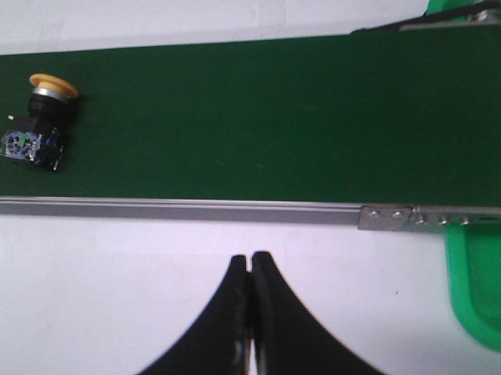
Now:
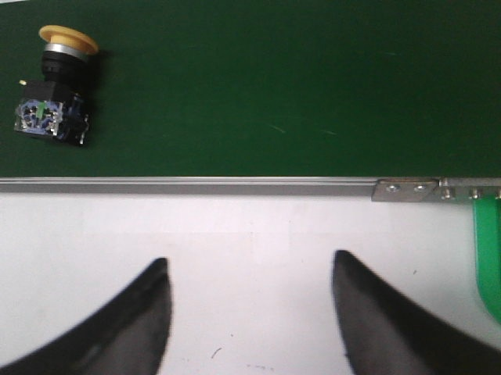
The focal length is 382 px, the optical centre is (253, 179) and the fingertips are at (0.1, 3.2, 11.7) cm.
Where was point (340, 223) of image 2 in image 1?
[330, 248]
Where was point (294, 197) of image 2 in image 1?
[288, 224]
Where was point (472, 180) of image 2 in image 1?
[440, 207]
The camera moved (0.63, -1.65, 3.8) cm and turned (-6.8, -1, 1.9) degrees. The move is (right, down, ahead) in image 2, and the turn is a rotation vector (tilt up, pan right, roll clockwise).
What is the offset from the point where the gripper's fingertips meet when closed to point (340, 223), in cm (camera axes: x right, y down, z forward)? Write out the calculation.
In image 1: (330, 248)
Lens distortion: small
Corrected for the turn = (330, 248) rotated by (6.8, 1, -1.9) degrees = (337, 199)
Disparity in y = 199 - 223 = -24 px
Pixels from centre = 199 - 179 = 20 px
Depth = (focal length * move down - pixels from centre * move ahead) / disparity = (382 * (-1.65) - 20 * 3.8) / (-24) = (-630.3 - 76) / (-24) = -706.3 / (-24) = 29.4 cm
Right of the camera = (x - centre x) * depth / focal length = (340 - 253) * 29.4 / 382 = 6.7 cm
Down from the camera = (y - centre y) * depth / focal length = (223 - 179) * 29.4 / 382 = 3.4 cm
From the fingertips = (right, down, depth) - fingertips = (6.7, 3.4, 29.4) - (0.1, 3.2, 11.7) = (6.6, 0.2, 17.7) cm
Is that point where the fingertips would close? no
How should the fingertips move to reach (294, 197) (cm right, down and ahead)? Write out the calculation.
In image 1: (288, 224)
Lens distortion: small
Corrected for the turn = (288, 224) rotated by (6.8, 1, -1.9) degrees = (295, 177)
Disparity in y = 177 - 197 = -20 px
Pixels from centre = 177 - 179 = -2 px
Depth = (focal length * move down - pixels from centre * move ahead) / disparity = (382 * (-1.65) - (-2) * 3.8) / (-20) = (-630.3 - (-7.6)) / (-20) = -622.7 / (-20) = 31.1 cm
Right of the camera = (x - centre x) * depth / focal length = (294 - 253) * 31.1 / 382 = 3.3 cm
Down from the camera = (y - centre y) * depth / focal length = (197 - 179) * 31.1 / 382 = 1.5 cm
From the fingertips = (right, down, depth) - fingertips = (3.3, 1.5, 31.1) - (0.1, 3.2, 11.7) = (3.2, -1.7, 19.4) cm
Is that point where the fingertips would close? no
